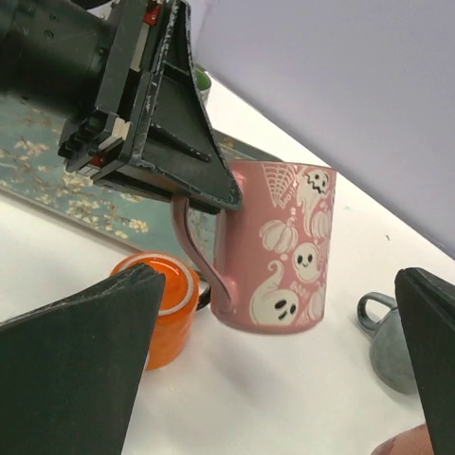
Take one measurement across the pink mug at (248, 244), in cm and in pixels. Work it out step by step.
Physical span ≈ 11.3 cm
Edge pixels: (241, 329), (256, 161)
Apparent span = sqrt((256 - 241)^2 + (329 - 161)^2) = 169 px
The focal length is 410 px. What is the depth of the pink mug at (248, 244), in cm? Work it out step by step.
Distance = focal length * physical span / apparent span = 410 * 11.3 / 169 = 27.4 cm
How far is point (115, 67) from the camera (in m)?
0.190
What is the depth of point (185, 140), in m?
0.230
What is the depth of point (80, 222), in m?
0.485
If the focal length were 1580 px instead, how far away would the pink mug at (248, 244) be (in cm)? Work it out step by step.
Distance = focal length * physical span / apparent span = 1580 * 11.3 / 169 = 105.6 cm
